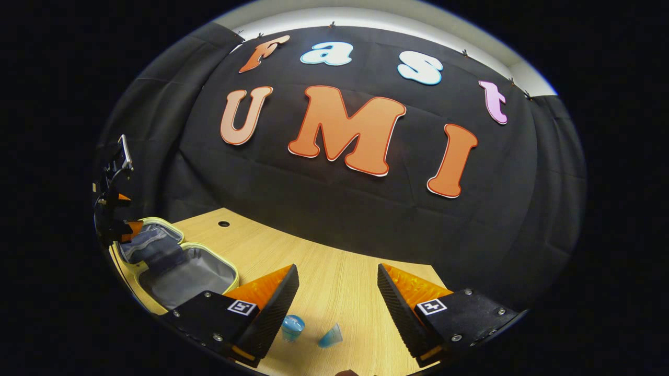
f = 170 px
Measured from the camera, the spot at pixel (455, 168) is 51.3 cm away.
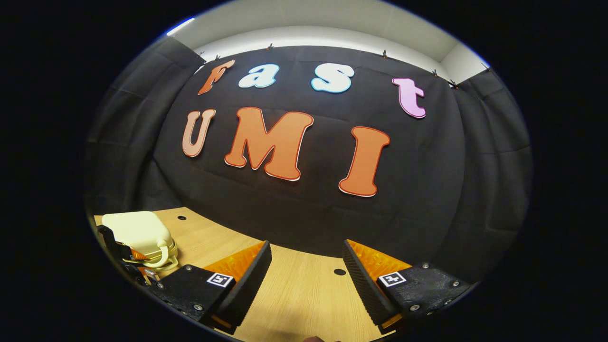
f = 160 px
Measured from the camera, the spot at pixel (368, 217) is 59.5 cm away.
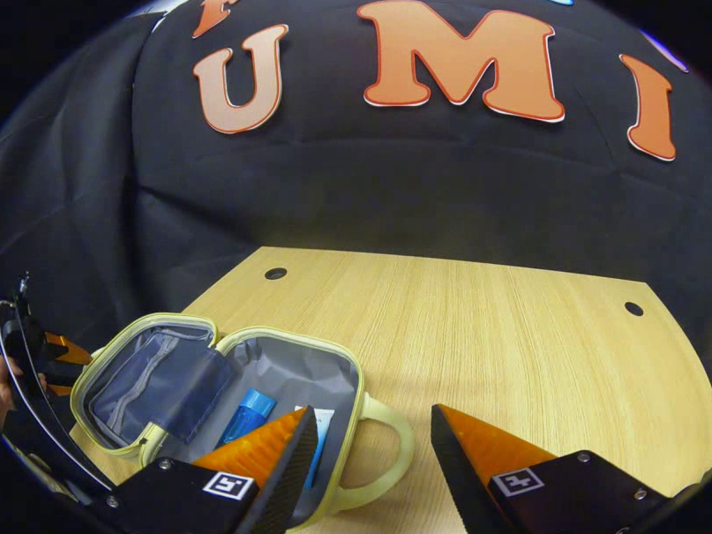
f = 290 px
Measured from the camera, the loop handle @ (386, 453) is 26.0 cm away.
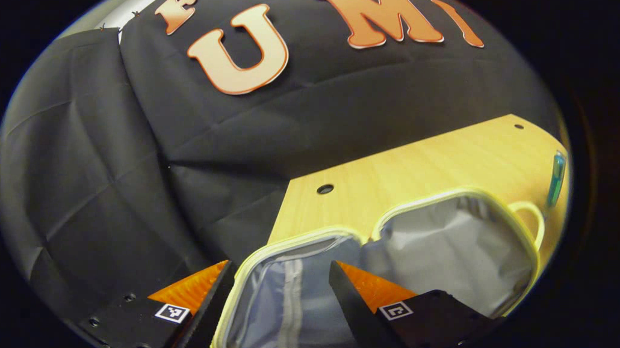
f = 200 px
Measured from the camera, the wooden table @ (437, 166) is 51.0 cm away.
